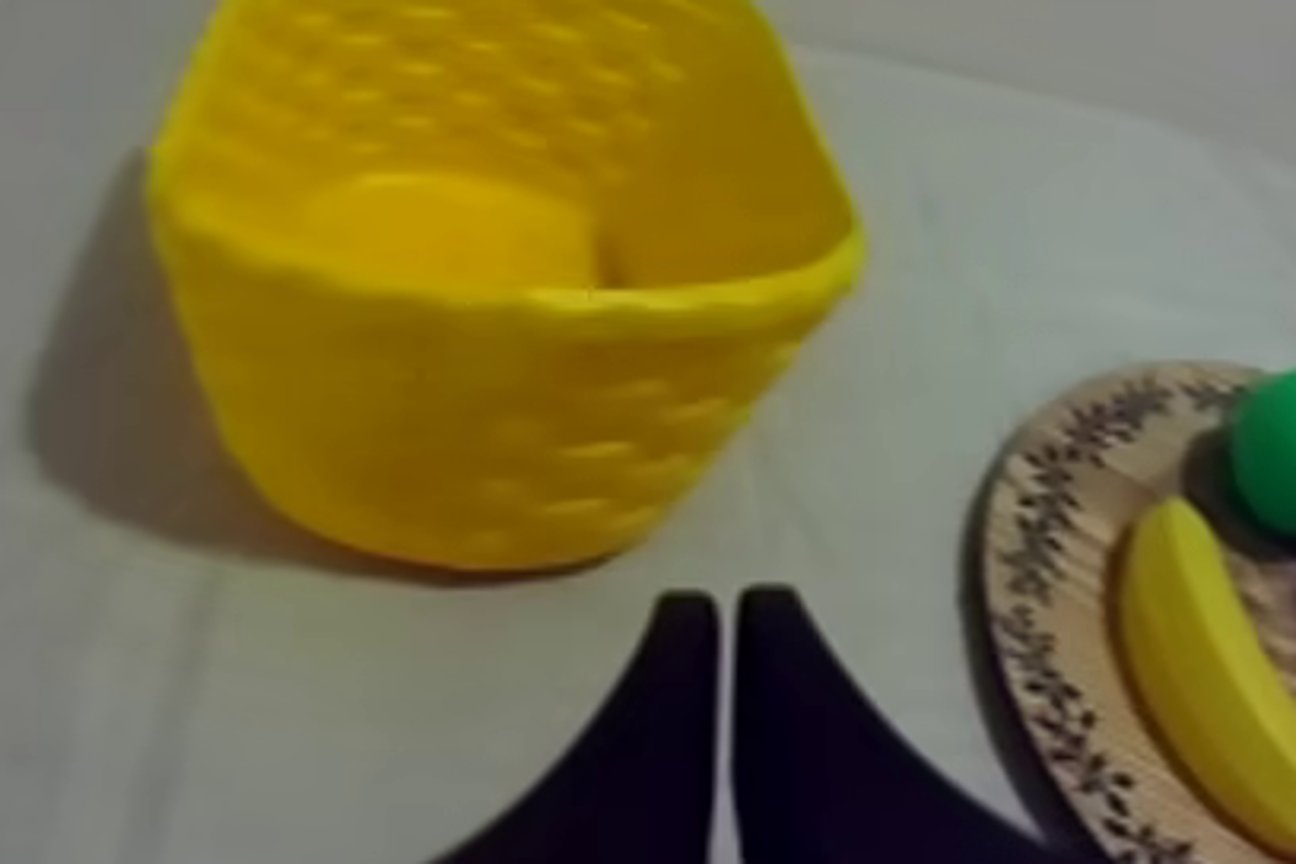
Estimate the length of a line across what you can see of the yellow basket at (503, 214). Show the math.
Physical span: about 17.6 cm
Edge pixels: (175, 104), (774, 375)
Span in the image = sqrt((774 - 175)^2 + (375 - 104)^2) = 657 px
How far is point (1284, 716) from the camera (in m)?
0.331
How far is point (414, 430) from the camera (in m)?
0.297
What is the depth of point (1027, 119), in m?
0.703
